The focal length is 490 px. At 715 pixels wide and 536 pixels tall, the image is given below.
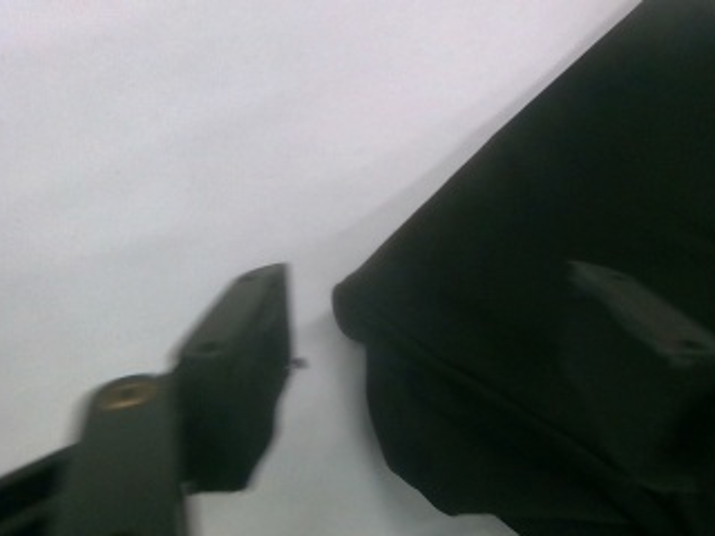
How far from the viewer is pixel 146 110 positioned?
0.501 feet

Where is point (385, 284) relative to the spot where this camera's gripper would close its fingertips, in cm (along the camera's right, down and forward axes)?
(-0.7, -0.3, 2.2)

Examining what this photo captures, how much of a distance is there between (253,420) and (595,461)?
8.9 centimetres

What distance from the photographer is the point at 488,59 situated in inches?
6.96

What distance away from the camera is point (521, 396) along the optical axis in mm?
122

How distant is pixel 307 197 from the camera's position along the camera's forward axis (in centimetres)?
15.3

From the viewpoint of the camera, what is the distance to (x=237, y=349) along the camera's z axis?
0.233ft

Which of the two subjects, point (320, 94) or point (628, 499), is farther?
point (320, 94)

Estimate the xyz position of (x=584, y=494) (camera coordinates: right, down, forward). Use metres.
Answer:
(0.057, 0.057, 0.118)

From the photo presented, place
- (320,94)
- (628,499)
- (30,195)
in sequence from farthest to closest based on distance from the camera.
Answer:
(320,94) > (30,195) > (628,499)

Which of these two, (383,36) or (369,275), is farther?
(383,36)

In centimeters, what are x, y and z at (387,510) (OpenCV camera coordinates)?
(0.8, 6.7, 13.2)

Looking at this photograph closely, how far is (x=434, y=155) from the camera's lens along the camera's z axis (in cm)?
16.3

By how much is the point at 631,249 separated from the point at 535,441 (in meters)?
0.080

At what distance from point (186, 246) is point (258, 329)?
73mm

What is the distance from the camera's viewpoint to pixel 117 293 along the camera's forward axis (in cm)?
13.8

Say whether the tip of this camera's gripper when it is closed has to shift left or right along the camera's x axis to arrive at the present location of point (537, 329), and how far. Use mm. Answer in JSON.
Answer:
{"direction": "right", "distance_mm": 36}

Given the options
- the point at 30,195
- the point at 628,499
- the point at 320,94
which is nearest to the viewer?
the point at 628,499

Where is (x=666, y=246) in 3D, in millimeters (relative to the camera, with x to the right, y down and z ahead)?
(107, -7, 161)

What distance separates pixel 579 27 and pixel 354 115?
10.3cm

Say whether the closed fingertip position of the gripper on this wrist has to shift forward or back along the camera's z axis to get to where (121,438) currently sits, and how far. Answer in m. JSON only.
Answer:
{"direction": "back", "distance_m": 0.057}

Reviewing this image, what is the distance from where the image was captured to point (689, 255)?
0.161m

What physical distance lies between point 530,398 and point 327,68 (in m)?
0.124

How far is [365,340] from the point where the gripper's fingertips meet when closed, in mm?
26

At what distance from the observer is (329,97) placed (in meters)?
0.163

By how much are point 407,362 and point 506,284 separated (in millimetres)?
39
